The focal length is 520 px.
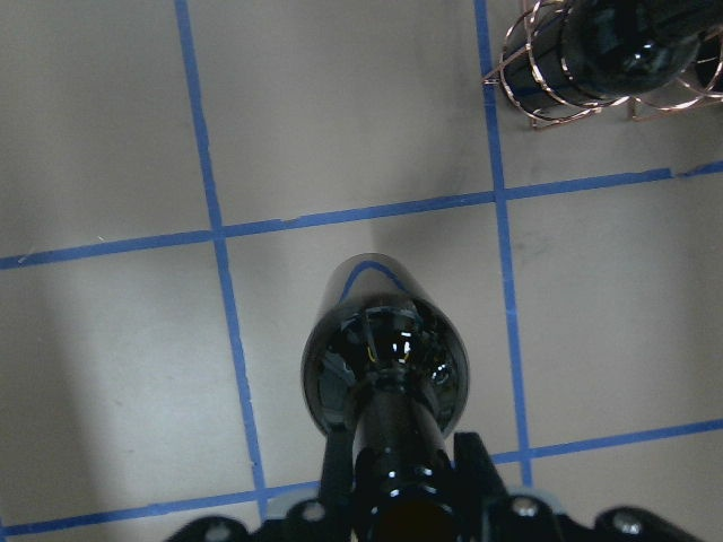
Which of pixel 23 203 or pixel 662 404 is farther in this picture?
pixel 662 404

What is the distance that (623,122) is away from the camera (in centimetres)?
45.0

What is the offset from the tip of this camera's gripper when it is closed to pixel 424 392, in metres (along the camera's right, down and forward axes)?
(0.009, -0.016, 0.024)

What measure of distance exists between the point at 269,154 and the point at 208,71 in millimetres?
82

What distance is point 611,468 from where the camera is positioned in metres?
0.491

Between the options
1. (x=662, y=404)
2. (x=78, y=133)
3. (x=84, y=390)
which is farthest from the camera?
(x=662, y=404)

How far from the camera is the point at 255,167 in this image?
439mm

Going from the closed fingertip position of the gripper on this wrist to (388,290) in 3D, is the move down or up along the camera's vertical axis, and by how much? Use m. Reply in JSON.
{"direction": "up", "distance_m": 0.050}

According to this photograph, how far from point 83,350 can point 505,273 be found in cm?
37.5

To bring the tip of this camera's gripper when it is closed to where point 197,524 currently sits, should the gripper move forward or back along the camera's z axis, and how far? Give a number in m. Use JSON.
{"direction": "back", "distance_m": 0.055}

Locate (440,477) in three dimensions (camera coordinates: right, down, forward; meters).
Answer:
(0.018, 0.053, 0.133)

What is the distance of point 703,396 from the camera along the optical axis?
19.17 inches

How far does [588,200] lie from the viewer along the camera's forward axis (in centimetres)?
45.7

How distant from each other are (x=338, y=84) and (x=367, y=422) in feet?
1.105

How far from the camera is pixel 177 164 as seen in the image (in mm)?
435

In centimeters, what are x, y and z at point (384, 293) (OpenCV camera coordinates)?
(0.7, 1.1, 22.8)

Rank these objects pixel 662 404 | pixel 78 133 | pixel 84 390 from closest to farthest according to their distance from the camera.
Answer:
pixel 78 133 → pixel 84 390 → pixel 662 404

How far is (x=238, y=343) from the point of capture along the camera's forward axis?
45.7 cm

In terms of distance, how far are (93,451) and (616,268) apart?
0.495 m

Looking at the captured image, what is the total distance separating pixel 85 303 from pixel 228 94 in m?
0.216

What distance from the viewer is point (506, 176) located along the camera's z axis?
1.479ft

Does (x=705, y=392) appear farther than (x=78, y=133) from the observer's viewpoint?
Yes

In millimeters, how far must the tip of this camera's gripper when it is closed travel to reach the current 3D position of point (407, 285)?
112

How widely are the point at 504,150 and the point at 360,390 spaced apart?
319mm

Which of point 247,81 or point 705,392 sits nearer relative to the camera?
point 247,81

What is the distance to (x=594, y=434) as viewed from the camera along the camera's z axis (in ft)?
1.594

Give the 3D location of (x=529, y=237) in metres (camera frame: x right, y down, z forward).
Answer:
(0.141, -0.026, 0.459)
